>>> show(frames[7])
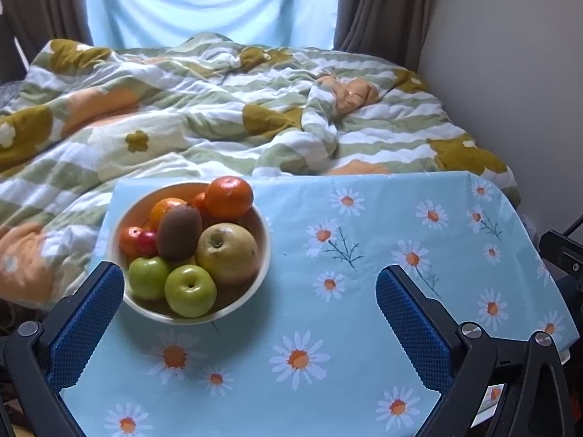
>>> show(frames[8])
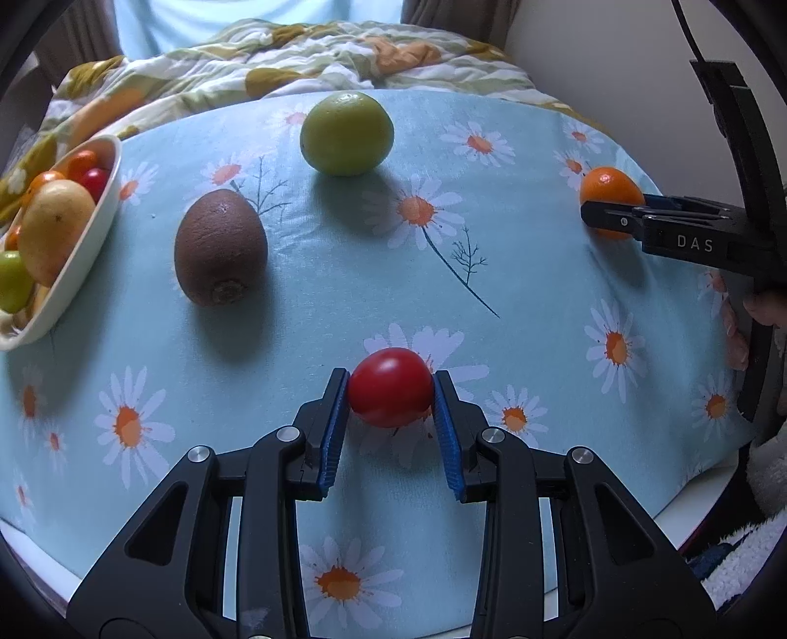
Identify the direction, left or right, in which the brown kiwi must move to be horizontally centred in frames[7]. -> Right.
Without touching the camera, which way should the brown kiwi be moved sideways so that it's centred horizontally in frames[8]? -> Right.
